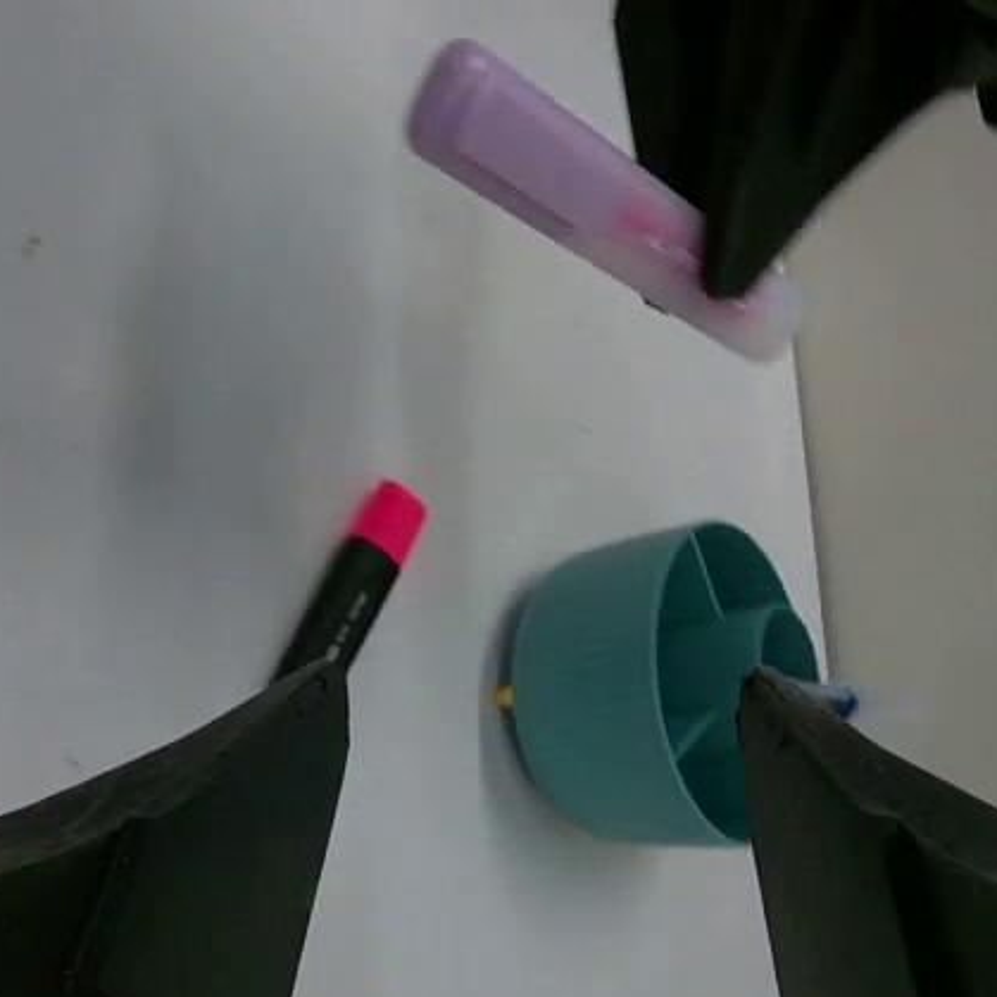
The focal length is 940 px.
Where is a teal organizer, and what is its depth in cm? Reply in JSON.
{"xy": [641, 636], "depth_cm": 37.9}
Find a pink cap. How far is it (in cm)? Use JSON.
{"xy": [393, 517], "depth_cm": 38.1}
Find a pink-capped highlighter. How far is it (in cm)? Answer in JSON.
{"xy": [484, 124], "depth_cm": 18.0}
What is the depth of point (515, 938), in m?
0.415
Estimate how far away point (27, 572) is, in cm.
27.8
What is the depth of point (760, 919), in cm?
59.4
